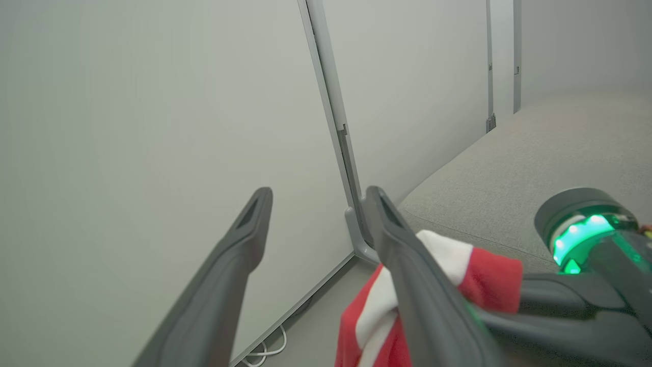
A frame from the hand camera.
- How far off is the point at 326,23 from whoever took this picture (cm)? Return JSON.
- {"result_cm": 65.7}
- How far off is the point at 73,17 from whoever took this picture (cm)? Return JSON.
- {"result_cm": 35.6}
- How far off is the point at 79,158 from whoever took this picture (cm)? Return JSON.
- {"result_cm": 38.9}
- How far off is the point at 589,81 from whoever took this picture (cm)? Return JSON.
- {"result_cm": 103.3}
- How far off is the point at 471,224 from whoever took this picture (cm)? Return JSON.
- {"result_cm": 45.9}
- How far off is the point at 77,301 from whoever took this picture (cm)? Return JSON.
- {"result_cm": 41.1}
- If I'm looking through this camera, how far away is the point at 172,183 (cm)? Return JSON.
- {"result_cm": 48.5}
